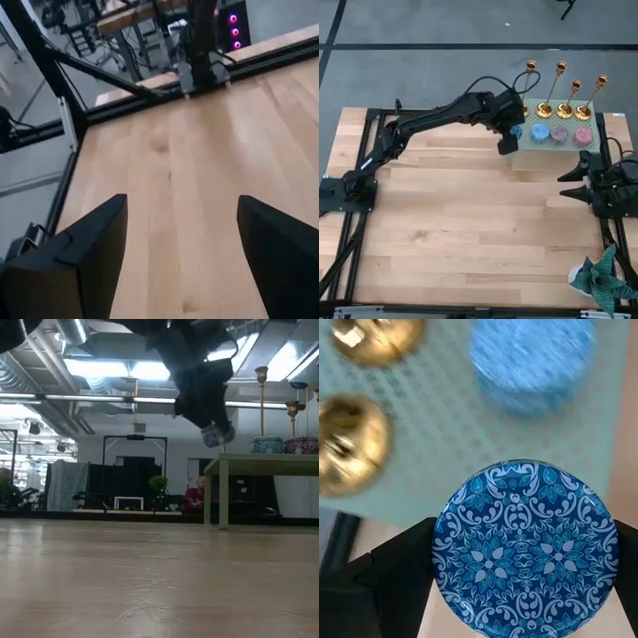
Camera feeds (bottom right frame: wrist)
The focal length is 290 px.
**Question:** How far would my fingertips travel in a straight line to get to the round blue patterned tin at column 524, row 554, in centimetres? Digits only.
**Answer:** 1.8

